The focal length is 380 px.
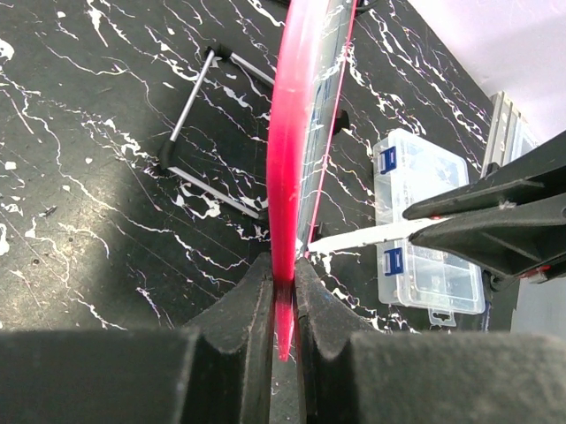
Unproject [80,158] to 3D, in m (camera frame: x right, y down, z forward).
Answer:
(-0.150, -0.040, 0.285)

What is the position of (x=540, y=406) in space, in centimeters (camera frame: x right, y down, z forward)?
(2.0, 1.5, 2.9)

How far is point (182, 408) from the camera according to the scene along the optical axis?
31mm

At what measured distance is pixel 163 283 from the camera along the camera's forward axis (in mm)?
292

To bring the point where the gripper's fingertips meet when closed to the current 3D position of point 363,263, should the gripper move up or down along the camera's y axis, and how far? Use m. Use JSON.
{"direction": "down", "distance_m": 0.037}

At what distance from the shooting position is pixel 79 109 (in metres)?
0.29

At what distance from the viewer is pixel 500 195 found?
0.22 m

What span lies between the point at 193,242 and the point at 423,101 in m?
0.43

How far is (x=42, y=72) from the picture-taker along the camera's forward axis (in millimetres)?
287

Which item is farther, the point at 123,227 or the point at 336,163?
the point at 336,163

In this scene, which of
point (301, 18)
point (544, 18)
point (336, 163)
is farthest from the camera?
point (544, 18)

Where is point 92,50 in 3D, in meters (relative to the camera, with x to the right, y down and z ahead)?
(-0.155, -0.131, 0.312)

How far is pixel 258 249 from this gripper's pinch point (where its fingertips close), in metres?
0.20

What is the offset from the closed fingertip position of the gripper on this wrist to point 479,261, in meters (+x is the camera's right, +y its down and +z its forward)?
(0.123, 0.012, 0.085)

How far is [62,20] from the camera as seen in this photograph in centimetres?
30.6

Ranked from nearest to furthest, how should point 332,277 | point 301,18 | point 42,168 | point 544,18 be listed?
point 301,18
point 42,168
point 332,277
point 544,18

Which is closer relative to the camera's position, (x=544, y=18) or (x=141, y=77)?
(x=141, y=77)

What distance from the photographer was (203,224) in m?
0.32

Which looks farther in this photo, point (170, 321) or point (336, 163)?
point (336, 163)

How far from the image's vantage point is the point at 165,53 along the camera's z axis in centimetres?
34.9

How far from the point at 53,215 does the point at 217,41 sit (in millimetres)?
231

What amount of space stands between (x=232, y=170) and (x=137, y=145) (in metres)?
0.08

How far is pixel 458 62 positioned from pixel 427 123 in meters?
0.20

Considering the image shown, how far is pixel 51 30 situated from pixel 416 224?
30.8cm

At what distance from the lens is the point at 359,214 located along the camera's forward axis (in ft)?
1.41

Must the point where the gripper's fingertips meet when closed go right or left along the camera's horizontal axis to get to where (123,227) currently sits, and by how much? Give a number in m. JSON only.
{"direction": "left", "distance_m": 0.120}

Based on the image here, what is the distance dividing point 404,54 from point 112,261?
1.674ft
